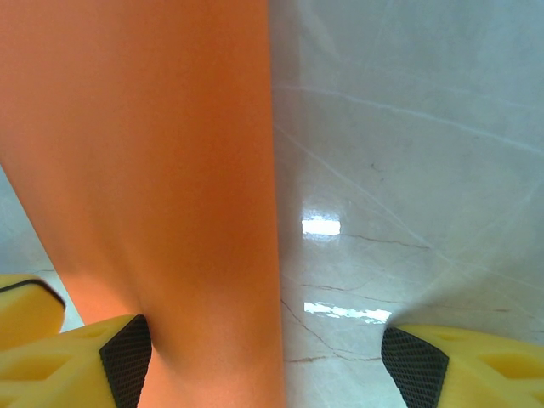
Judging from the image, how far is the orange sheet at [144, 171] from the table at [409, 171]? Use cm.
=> approx. 5.6 centimetres
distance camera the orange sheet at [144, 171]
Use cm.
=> approx. 7.5 centimetres
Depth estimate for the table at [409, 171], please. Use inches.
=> approx. 2.5 inches
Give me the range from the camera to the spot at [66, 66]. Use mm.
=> approx. 71 millimetres
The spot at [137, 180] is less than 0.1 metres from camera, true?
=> yep
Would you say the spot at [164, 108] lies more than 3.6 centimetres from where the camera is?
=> yep
